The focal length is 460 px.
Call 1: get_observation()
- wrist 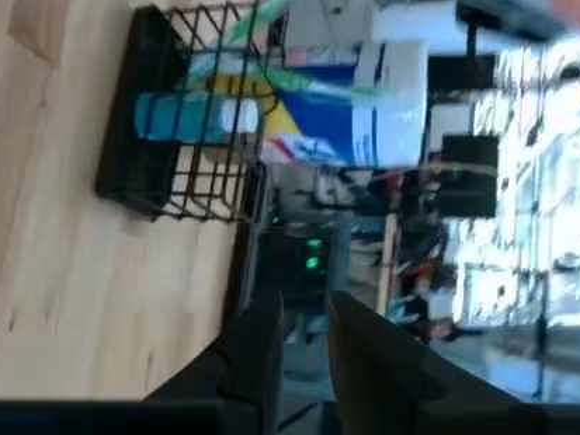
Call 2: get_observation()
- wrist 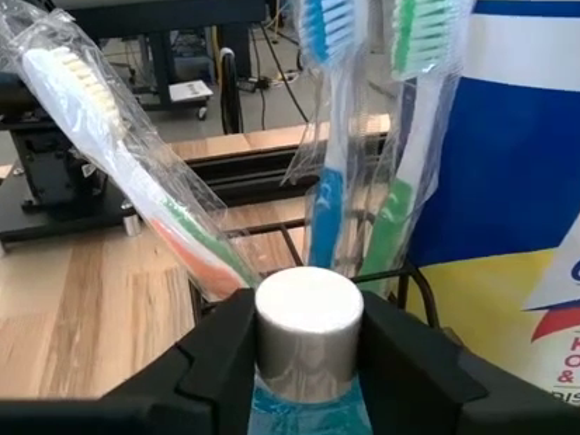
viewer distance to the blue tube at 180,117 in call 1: 32.5 cm
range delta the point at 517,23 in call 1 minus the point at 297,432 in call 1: -421.2 cm
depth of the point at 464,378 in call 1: 6.6 cm
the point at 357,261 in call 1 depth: 335.7 cm
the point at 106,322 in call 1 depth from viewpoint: 34.1 cm
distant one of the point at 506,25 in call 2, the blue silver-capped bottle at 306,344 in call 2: The point at 506,25 in call 2
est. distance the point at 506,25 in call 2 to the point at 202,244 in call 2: 10.0 cm
